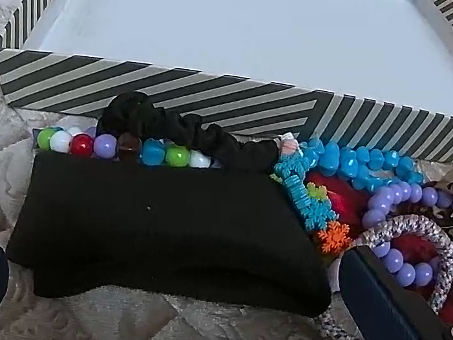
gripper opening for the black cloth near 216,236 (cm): 4
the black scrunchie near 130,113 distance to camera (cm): 15
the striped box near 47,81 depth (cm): 17
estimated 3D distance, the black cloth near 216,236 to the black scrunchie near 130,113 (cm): 6
